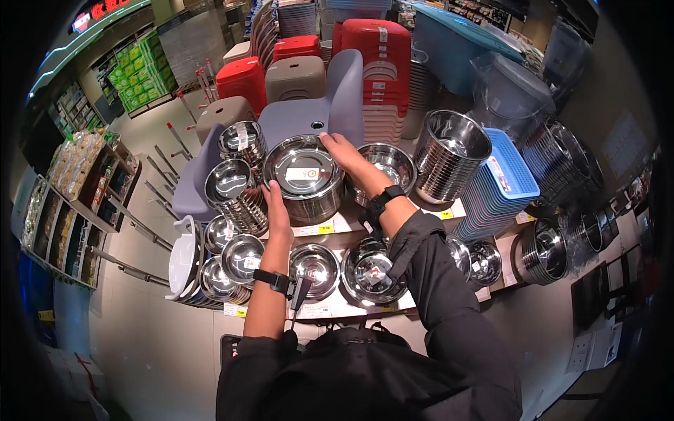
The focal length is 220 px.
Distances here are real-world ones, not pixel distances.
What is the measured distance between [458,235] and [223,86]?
1.37m

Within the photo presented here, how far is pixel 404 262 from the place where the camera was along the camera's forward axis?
292 millimetres

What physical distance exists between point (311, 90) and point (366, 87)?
23.7cm

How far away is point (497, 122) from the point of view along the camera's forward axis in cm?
58.5

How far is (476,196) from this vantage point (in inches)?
20.02

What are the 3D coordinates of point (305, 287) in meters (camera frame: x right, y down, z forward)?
(-0.063, 0.158, 0.402)

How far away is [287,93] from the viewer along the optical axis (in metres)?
0.83

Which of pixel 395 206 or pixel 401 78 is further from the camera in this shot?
pixel 401 78

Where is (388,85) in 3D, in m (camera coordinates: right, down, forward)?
(0.220, -0.524, 0.803)

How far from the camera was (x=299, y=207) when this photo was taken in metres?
0.54

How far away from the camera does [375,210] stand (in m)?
0.38

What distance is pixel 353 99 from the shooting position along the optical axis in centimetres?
49.7

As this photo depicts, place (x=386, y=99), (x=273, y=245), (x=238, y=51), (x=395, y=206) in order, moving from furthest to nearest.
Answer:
(x=238, y=51)
(x=386, y=99)
(x=273, y=245)
(x=395, y=206)

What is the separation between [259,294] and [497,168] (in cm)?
74.8

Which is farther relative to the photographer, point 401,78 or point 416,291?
point 401,78

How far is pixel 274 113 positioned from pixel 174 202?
1.979ft

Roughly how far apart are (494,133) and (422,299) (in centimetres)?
64.9

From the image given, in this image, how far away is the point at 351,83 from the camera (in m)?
0.47

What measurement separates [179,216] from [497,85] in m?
1.38

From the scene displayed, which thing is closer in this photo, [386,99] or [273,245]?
[273,245]

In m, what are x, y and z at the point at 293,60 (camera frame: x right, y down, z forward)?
(-0.208, -0.700, 0.833)

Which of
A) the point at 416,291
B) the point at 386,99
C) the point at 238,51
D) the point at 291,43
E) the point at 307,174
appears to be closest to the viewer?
the point at 416,291

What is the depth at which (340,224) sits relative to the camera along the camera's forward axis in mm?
575
